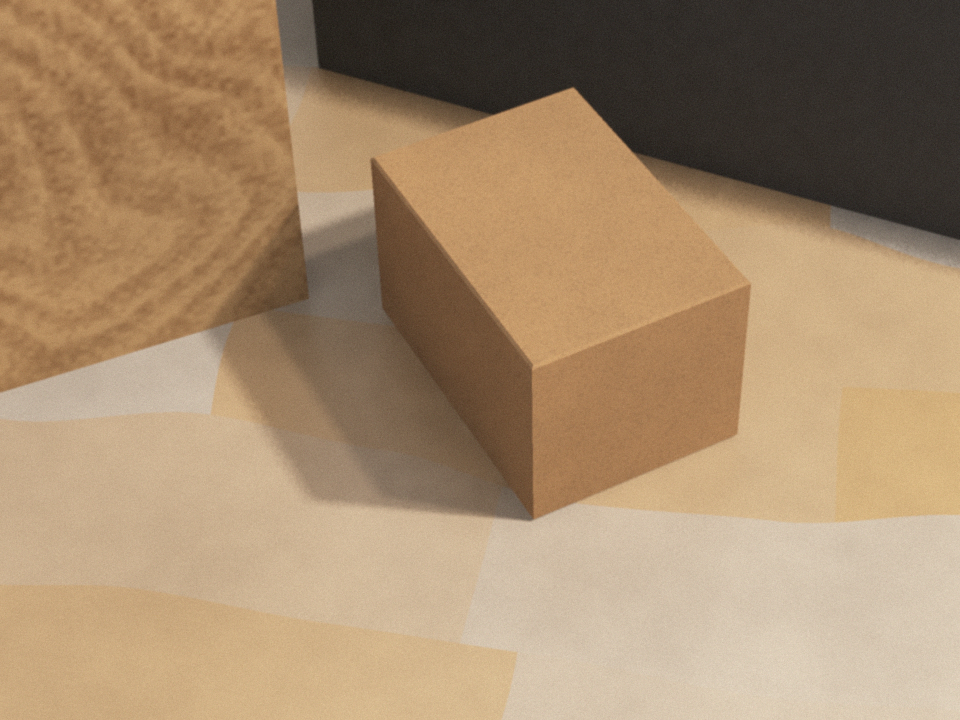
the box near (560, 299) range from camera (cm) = 53.7
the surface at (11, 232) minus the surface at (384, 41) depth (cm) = -11.7
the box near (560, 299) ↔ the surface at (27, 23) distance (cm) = 14.9
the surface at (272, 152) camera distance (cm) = 58.2
